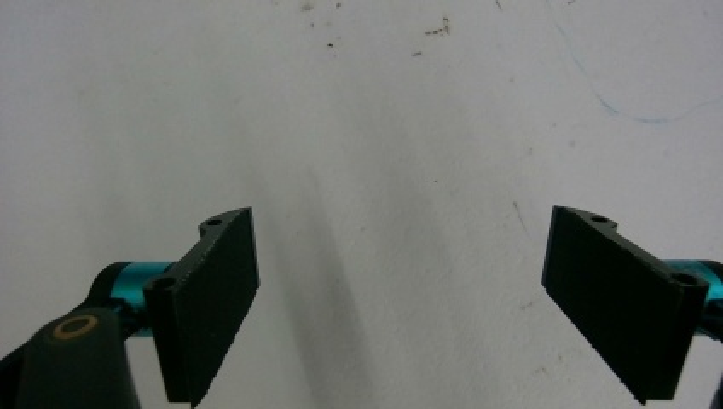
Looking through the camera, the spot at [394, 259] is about 16.2 cm away.
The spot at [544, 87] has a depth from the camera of 18.1 cm.
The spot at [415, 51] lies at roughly 17.8 cm from the camera.
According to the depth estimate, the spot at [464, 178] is 17.0 cm from the camera.
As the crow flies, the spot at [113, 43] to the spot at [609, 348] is 21.2 cm.
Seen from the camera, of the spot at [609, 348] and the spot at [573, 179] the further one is the spot at [573, 179].
